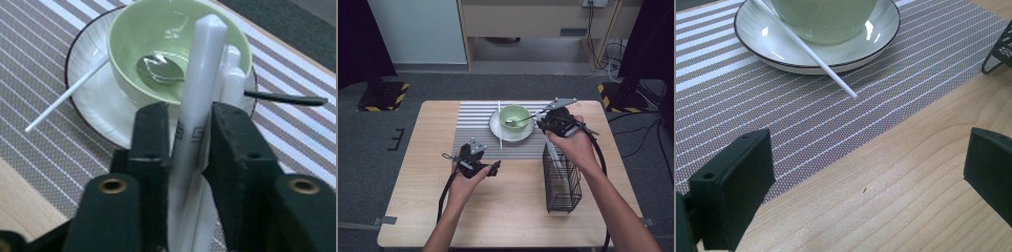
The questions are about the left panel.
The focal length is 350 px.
Operator: What distance separates the white chopstick at (207, 54) from the camera?
Robot: 9.1cm
Operator: checking depth order, point (127, 183) or point (187, 11) nearer the camera?
Robot: point (127, 183)
Operator: How much more distant from the viewpoint is the spoon at (160, 68) than point (189, 233)?
Robot: 21.5cm
Operator: Give the depth of point (333, 88) relative to the camera.
Robot: 38.4cm
Operator: How far away from the viewer does point (68, 26) sit?
Robot: 37.1cm
Operator: Range to point (271, 110)?
Robot: 35.5cm
Operator: What's the camera depth reading for point (50, 38)?
Robot: 35.9cm
Operator: Estimate the true distance between the spoon at (160, 68) and the white chopstick at (207, 54).
Robot: 23.2cm
